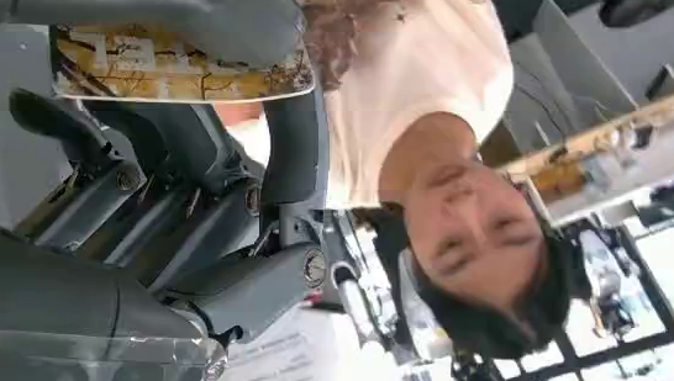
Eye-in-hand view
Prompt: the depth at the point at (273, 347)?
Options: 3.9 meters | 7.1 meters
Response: 7.1 meters

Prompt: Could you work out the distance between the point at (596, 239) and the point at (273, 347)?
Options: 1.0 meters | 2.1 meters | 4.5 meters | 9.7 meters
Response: 4.5 meters

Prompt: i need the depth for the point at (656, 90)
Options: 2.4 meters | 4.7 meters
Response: 2.4 meters

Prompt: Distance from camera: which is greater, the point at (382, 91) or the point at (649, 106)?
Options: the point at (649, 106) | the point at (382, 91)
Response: the point at (649, 106)

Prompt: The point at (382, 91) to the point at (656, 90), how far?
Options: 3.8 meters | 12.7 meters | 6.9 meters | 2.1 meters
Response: 2.1 meters

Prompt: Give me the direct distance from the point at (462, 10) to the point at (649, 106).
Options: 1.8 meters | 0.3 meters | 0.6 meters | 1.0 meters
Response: 1.8 meters

